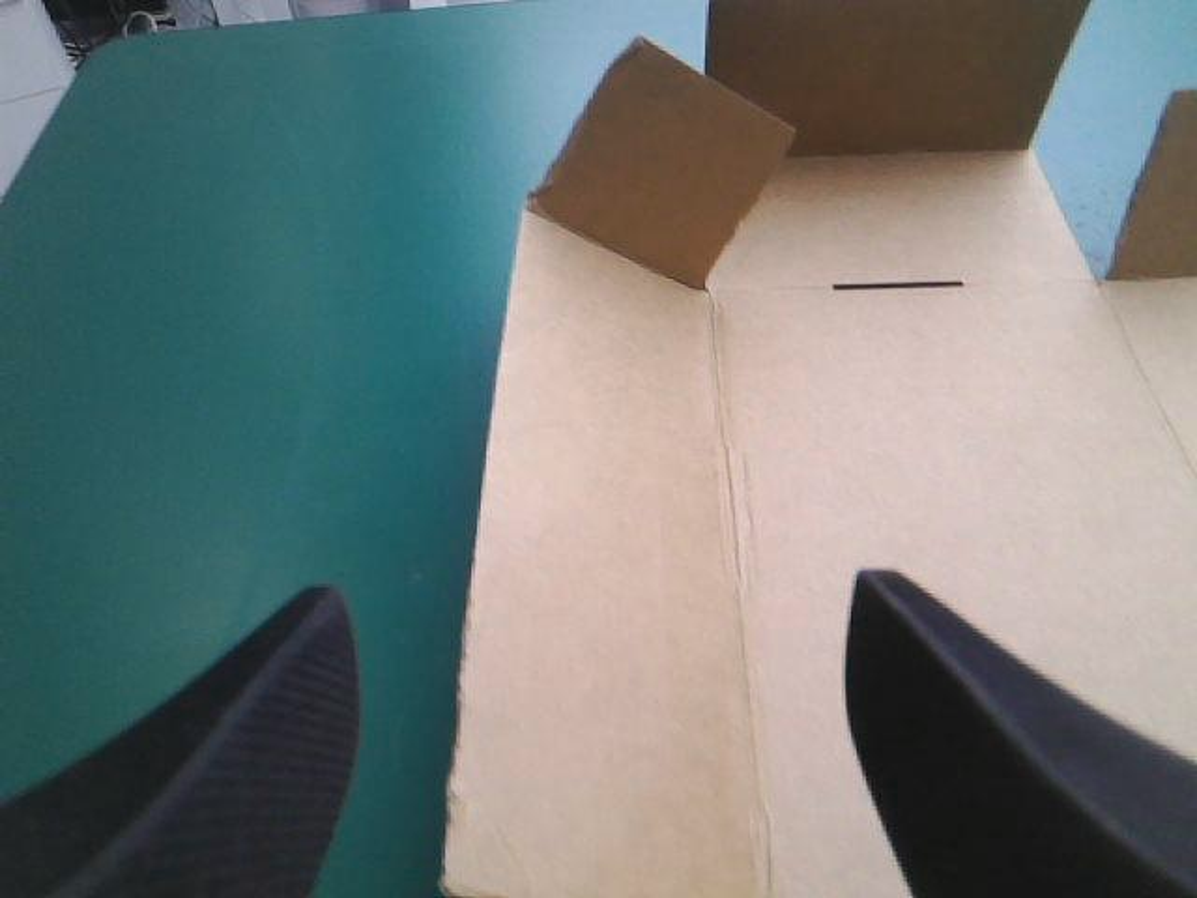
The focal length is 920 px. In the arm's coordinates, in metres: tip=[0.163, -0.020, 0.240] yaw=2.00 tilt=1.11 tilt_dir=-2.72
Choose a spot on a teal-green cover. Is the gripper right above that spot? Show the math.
Teal-green cover: pixel (227, 281)
Going straight down, the gripper lands: below the image
Error right in the image ≈ -0.174 m
Error up in the image ≈ 0.297 m
Image right, in the arm's axes = (cos(yaw), sin(yaw)) = (cos(2.00), sin(2.00)) = (-0.416, 0.909)
Image up, in the arm's axes = (-sin(yaw), cos(yaw)) = (-0.909, -0.416)
Move = error right × image right + error up × image up = -0.174 × (-0.416, 0.909) + 0.297 × (-0.909, -0.416) = (-0.198, -0.282) m
New position = tip + move = (0.163, -0.020) + (-0.198, -0.282) = (-0.035, -0.302) m
Distance to move = √((-0.198)² + (-0.282)²) = 0.345 m
Lined up (within 0.02 m)? 0.345 ≥ 0.02, so no
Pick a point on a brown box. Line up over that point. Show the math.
Brown box: pixel (898, 487)
Going straight down, the gripper lands: below the image
Error right in the image ≈ 0.119 m
Error up in the image ≈ 0.156 m
Image right, in the arm's axes = (cos(yaw), sin(yaw)) = (cos(2.00), sin(2.00)) = (-0.416, 0.909)
Image up, in the arm's axes = (-sin(yaw), cos(yaw)) = (-0.909, -0.416)
Move = error right × image right + error up × image up = 0.119 × (-0.416, 0.909) + 0.156 × (-0.909, -0.416) = (-0.191, 0.043) m
New position = tip + move = (0.163, -0.020) + (-0.191, 0.043) = (-0.028, 0.023) m
Distance to move = √((-0.191)² + 0.043²) = 0.196 m
Already lined up (within 0.02 m)? 0.196 ≥ 0.02, so no
